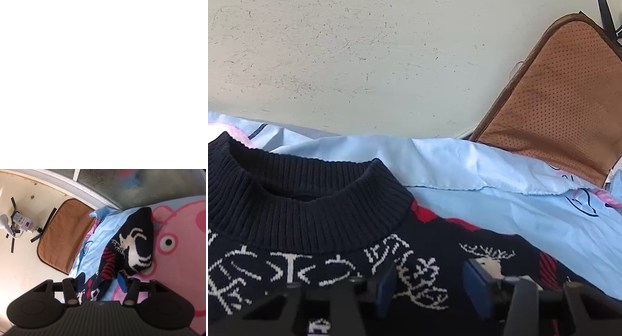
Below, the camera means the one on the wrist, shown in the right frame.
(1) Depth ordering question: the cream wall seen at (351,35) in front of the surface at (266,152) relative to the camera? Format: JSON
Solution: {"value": false}
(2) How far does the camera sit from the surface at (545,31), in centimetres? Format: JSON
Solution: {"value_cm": 29.3}
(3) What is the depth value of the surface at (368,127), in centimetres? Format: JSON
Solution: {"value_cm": 32.0}
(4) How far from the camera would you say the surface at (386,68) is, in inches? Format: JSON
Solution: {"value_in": 11.2}
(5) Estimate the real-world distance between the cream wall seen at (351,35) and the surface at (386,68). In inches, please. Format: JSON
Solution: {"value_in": 2.0}
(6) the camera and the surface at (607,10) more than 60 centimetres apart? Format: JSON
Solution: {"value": false}
